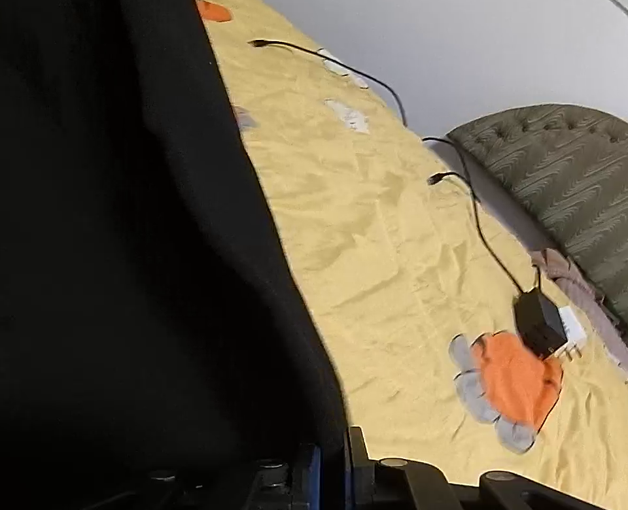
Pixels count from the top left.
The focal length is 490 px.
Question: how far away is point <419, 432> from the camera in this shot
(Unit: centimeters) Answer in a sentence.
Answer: From the viewpoint of this photo, point <419, 432> is 27.0 centimeters away.

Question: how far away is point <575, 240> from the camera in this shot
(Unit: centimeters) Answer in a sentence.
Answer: From the viewpoint of this photo, point <575, 240> is 92.8 centimeters away.

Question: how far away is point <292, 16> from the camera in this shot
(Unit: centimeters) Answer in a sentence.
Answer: From the viewpoint of this photo, point <292, 16> is 121.5 centimeters away.

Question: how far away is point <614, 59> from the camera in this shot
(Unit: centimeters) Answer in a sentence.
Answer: From the viewpoint of this photo, point <614, 59> is 84.4 centimeters away.

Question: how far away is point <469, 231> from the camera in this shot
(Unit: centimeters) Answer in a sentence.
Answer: From the viewpoint of this photo, point <469, 231> is 54.8 centimeters away.

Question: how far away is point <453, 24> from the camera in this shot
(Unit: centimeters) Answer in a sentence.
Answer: From the viewpoint of this photo, point <453, 24> is 101.0 centimeters away.

